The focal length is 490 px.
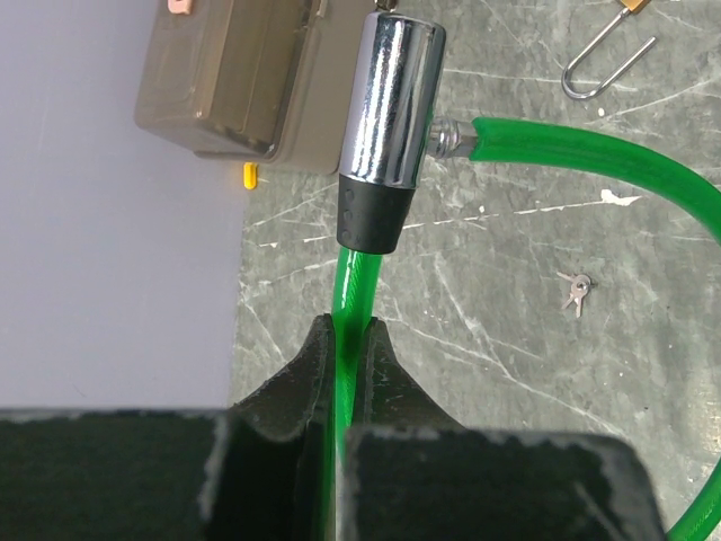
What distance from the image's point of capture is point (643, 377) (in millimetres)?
384

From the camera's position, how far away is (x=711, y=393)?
351 mm

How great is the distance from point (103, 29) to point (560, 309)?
0.69 meters

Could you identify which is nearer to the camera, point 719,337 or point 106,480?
point 106,480

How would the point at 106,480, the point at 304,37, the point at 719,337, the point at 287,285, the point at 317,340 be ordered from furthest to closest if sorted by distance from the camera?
1. the point at 287,285
2. the point at 304,37
3. the point at 719,337
4. the point at 317,340
5. the point at 106,480

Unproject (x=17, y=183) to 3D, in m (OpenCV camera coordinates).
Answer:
(-0.417, -0.106, 0.602)

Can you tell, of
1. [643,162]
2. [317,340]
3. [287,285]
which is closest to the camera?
[317,340]

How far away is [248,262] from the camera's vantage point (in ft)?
2.62

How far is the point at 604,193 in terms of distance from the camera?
425 millimetres

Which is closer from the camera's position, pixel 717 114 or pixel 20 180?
pixel 717 114

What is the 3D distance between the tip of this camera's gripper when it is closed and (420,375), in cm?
40.4

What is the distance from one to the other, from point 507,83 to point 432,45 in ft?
1.43

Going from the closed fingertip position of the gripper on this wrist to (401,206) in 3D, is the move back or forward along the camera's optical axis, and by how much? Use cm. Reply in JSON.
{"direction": "back", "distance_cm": 2.0}

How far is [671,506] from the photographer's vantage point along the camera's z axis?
359 millimetres

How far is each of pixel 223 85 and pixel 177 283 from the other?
327 mm

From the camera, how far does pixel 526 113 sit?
1.599ft

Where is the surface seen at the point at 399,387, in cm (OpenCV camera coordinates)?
(0.7, 2.2, 9.2)

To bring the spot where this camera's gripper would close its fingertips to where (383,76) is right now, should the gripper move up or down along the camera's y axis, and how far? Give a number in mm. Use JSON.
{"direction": "up", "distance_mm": 65}

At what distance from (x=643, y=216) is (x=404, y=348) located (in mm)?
279

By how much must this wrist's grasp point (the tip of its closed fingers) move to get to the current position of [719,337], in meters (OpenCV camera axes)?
(0.271, 0.032, 0.204)

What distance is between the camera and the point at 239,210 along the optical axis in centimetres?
82.1

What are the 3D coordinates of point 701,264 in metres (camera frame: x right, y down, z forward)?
(0.265, -0.005, 0.366)

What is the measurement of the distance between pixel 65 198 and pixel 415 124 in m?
0.65

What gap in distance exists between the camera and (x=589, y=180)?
0.43 meters

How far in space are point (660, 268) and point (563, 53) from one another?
23.1 cm

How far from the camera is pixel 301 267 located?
0.70 metres
